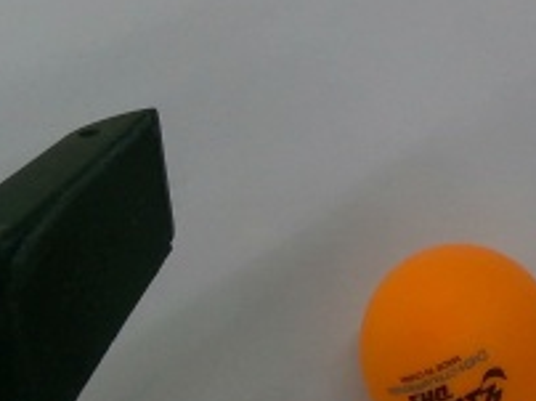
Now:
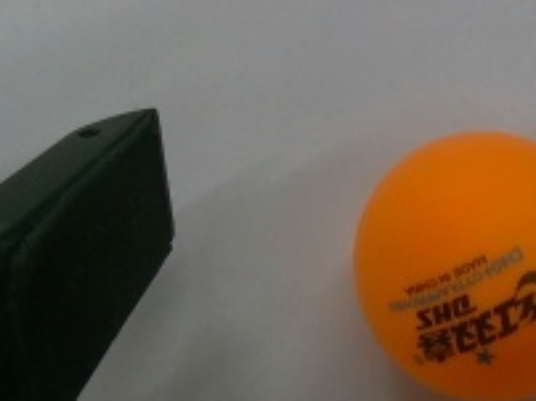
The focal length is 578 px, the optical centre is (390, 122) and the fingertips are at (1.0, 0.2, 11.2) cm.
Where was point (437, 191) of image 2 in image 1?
[424, 300]
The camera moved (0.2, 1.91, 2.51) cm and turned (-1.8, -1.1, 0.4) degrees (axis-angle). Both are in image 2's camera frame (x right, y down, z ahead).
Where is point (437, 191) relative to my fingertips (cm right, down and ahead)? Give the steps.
Match in image 1: (424, 300)
Lens distortion: small
With the camera's turn undone = (424, 300) rotated by (1.8, 1.1, -0.4) degrees = (436, 280)
Disparity in y = 280 - 191 = 89 px
Pixels from centre = 280 - 122 = 158 px
Depth = (focal length * move down - pixels from centre * move ahead) / disparity = (578 * 1.91 - 158 * 2.51) / 89 = (1103.98 - 396.58) / 89 = 707.4 / 89 = 7.9 cm
Right of the camera = (x - centre x) * depth / focal length = (437 - 390) * 7.9 / 578 = 0.6 cm
Down from the camera = (y - centre y) * depth / focal length = (191 - 122) * 7.9 / 578 = 0.9 cm
Offset = (right, down, depth) - fingertips = (0.6, 0.9, 7.9) - (1.0, 0.2, 11.2) = (-0.4, 0.7, -3.3) cm
If I closed now, would that point be between the fingertips? maybe
